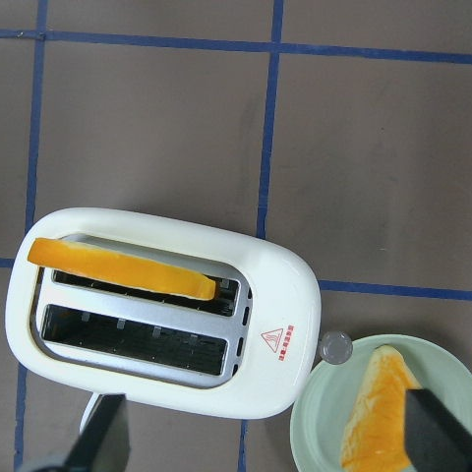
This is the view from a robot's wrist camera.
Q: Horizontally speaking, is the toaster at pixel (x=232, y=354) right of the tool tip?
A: Nope
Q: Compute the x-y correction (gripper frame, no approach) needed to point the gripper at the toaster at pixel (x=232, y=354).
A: Left: 1.1 centimetres, down: 3.8 centimetres
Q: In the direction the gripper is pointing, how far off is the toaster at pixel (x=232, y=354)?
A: 15.4 centimetres
